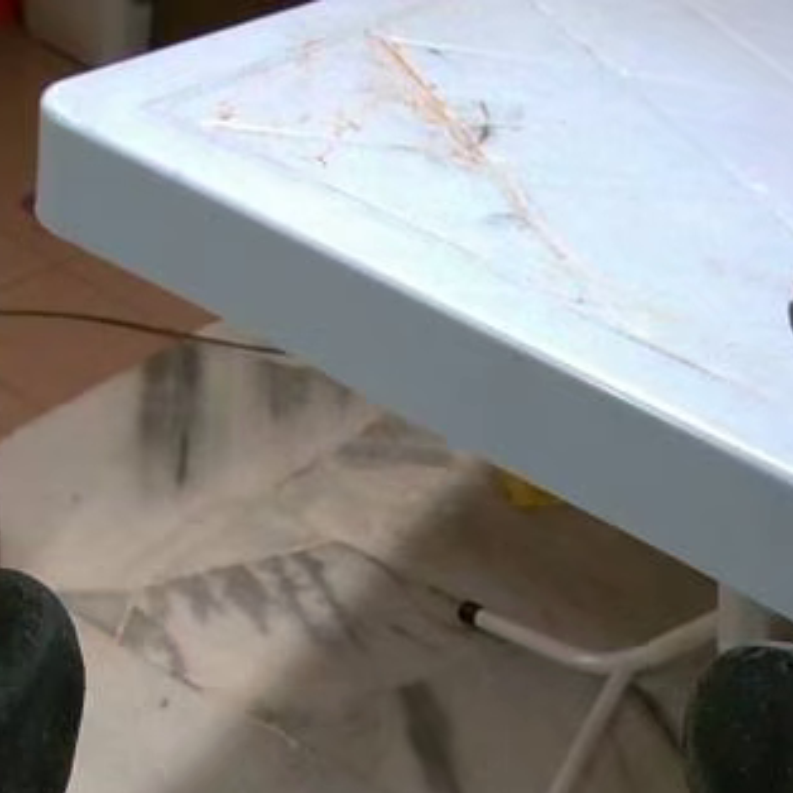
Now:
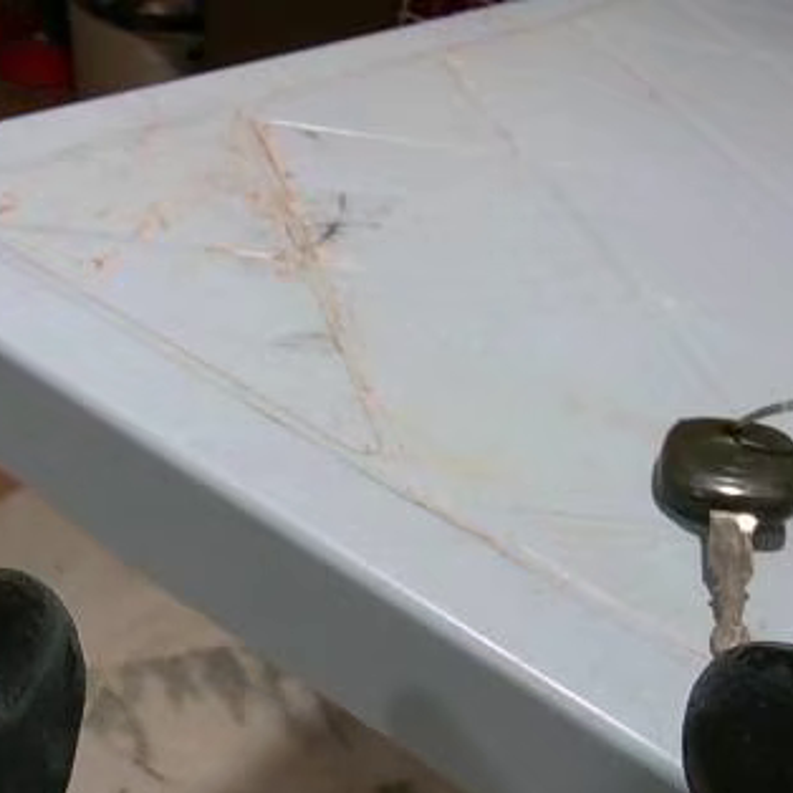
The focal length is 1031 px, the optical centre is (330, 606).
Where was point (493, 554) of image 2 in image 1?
[697, 371]
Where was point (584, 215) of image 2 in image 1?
[672, 120]
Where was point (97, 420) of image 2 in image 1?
[372, 279]
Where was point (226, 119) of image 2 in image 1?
[360, 41]
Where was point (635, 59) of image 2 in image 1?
out of view
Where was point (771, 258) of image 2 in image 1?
out of view
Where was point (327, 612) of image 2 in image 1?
[575, 419]
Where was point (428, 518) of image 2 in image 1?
[642, 347]
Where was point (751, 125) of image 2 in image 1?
[777, 42]
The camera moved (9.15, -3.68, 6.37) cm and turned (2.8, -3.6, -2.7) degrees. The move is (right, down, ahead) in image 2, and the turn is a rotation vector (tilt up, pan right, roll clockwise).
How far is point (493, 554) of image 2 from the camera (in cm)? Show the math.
Match in image 1: (697, 371)
Lens distortion: small
Without the rotation = (697, 371) rotated by (-2.8, 3.6, 2.7) degrees = (778, 438)
Disparity in x = 778 - 493 = 285 px
Pixels from centre = 778 - 330 = 448 px
Depth = (focal length * move right - pixels from centre * move ahead) / disparity = (1031 * 9.15 - 448 * 6.37) / 285 = (9433.65 - 2853.76) / 285 = 6579.89 / 285 = 23.1 cm
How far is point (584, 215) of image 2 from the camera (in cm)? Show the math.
Match in image 1: (672, 120)
Lens distortion: small
Without the rotation = (672, 120) rotated by (-2.8, 3.6, 2.7) degrees = (759, 188)
Disparity in x = 759 - 584 = 175 px
Pixels from centre = 759 - 330 = 429 px
Depth = (focal length * move right - pixels from centre * move ahead) / disparity = (1031 * 9.15 - 429 * 6.37) / 175 = (9433.65 - 2732.73) / 175 = 6700.92 / 175 = 38.3 cm
